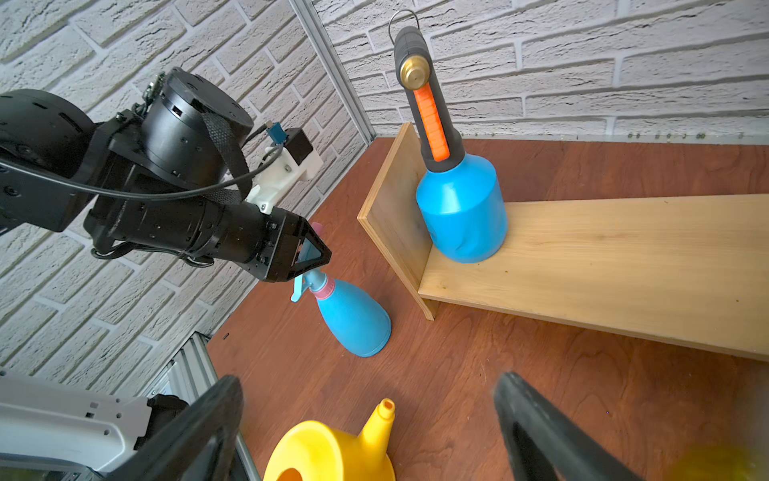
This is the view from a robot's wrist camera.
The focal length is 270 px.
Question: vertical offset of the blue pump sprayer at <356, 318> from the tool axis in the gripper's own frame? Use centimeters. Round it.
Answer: Move the gripper 18 cm down.

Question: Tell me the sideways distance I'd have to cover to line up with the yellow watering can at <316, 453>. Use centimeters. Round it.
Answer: From here, 5 cm left.

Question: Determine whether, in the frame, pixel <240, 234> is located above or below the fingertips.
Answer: In the frame, pixel <240, 234> is above the fingertips.

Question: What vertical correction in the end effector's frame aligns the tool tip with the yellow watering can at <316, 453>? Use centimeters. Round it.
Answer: Go 20 cm down.

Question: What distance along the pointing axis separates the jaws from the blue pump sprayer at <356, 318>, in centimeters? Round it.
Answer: Estimated 23 cm.

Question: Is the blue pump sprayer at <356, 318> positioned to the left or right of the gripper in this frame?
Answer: I'd say left.

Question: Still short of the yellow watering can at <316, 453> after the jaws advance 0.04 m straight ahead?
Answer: yep

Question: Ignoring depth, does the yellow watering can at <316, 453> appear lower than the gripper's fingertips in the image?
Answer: Yep.

